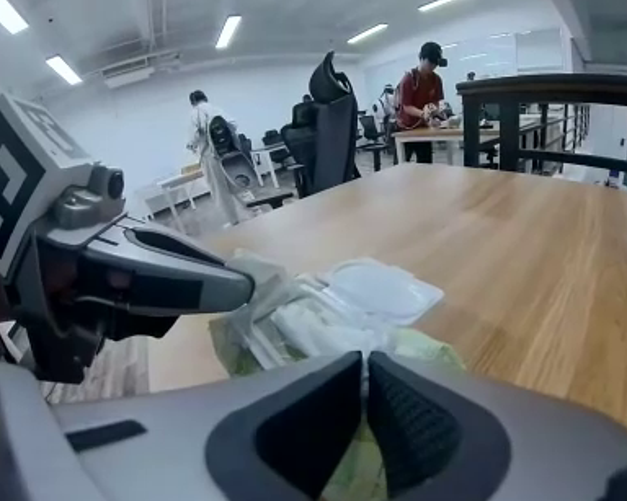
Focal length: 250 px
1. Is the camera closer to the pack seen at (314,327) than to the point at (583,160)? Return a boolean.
true
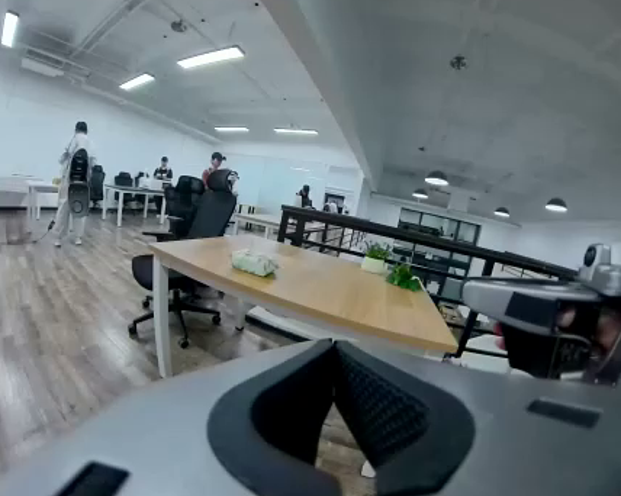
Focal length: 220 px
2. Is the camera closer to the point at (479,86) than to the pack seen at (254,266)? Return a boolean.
false
